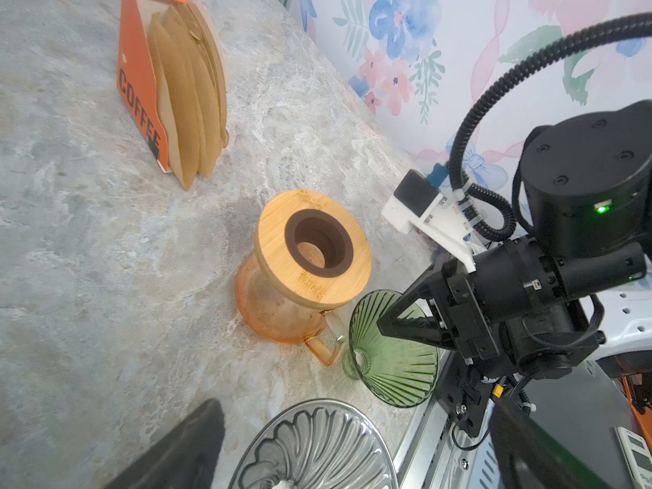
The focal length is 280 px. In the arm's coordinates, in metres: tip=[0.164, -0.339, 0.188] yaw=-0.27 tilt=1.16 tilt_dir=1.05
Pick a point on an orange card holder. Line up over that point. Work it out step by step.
Orange card holder: at (135, 81)
Going straight down, the gripper lands at: (272, 439)
Error right in the picture ≈ -0.176 m
Error up in the picture ≈ 0.276 m
Picture right, in the arm's axes = (cos(yaw), sin(yaw)) = (cos(-0.27), sin(-0.27)) = (0.964, -0.267)
Picture up, in the arm's axes = (-sin(yaw), cos(yaw)) = (0.267, 0.964)
Move = error right · picture right + error up · picture up = -0.176 · (0.964, -0.267) + 0.276 · (0.267, 0.964) = (-0.096, 0.313) m
New position = tip + move = (0.164, -0.339) + (-0.096, 0.313) = (0.068, -0.026) m
Distance to move = √((-0.096)² + 0.313²) = 0.327 m
Lined up before moving (within 0.02 m)? 0.327 ≥ 0.02, so no
